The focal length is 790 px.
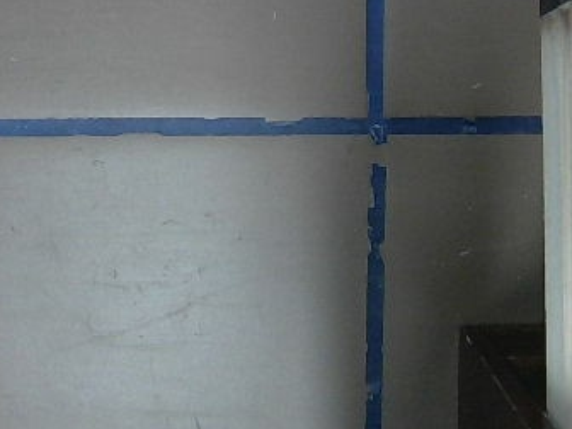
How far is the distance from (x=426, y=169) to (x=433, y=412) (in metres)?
0.147

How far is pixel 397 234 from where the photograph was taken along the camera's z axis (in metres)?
0.455

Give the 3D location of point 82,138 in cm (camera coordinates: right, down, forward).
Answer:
(-11.5, -4.3, 44.6)

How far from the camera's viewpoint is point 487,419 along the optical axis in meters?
0.404

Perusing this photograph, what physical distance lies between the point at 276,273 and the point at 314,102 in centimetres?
10.1

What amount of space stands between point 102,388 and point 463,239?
0.230 meters

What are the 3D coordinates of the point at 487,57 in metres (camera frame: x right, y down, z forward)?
(0.112, -0.088, 0.437)

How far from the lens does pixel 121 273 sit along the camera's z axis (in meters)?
0.460

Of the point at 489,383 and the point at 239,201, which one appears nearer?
the point at 489,383

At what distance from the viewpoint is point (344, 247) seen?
457 mm

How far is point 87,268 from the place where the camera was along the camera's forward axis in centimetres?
45.9

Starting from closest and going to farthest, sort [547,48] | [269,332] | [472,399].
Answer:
[547,48], [472,399], [269,332]

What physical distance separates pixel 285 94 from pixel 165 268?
12.2 cm

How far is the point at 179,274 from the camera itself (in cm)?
46.0

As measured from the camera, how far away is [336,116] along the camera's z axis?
0.443 m

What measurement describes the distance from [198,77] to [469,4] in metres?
0.155

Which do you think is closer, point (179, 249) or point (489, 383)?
point (489, 383)

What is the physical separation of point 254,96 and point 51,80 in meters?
0.113

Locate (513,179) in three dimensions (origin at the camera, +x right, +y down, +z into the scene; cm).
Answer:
(12.9, -2.0, 44.9)

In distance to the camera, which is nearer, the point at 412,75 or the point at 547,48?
the point at 547,48

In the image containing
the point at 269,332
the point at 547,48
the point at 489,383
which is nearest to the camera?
the point at 547,48

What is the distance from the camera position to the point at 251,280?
0.460 m

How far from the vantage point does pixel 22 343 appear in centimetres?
46.8
